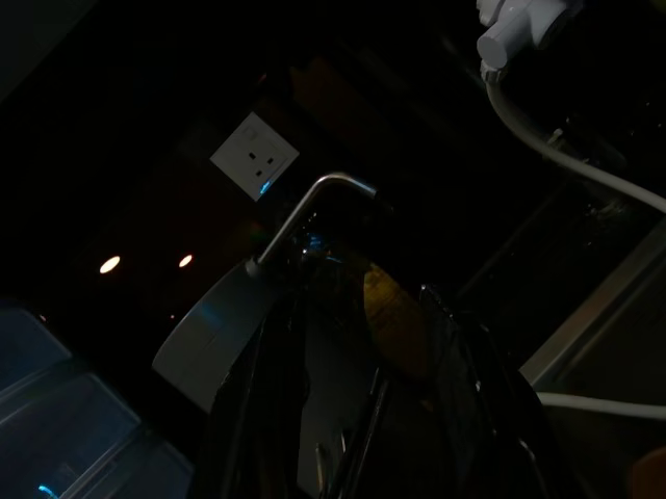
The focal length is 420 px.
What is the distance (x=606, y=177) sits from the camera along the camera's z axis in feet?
1.301

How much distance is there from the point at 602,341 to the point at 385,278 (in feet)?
0.699

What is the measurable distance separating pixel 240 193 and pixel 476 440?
0.474 metres

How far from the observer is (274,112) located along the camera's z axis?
511 mm

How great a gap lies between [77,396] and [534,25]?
48.5 cm

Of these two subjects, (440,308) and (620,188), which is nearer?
(440,308)

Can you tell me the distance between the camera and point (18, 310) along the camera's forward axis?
0.401 metres

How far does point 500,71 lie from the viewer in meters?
0.305

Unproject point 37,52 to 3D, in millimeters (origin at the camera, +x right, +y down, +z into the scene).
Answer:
(-359, -243, 490)

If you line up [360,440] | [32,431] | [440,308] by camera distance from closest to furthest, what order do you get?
[440,308] < [360,440] < [32,431]

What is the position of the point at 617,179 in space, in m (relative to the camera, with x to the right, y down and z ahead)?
(0.266, -0.073, 0.396)

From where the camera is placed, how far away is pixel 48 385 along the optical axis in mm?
363

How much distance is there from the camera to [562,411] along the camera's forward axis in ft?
1.168

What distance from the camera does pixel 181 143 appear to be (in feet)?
1.676

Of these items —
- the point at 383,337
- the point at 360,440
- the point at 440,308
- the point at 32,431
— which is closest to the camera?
the point at 440,308

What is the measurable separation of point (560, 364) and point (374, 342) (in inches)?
7.25

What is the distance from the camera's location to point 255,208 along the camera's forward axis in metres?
0.507

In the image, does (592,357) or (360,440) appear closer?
(360,440)

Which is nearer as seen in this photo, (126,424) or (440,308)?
(440,308)

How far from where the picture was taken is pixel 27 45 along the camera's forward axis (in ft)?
1.571

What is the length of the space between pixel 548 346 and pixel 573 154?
0.670ft

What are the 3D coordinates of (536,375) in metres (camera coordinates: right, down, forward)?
(0.185, 0.113, 0.389)
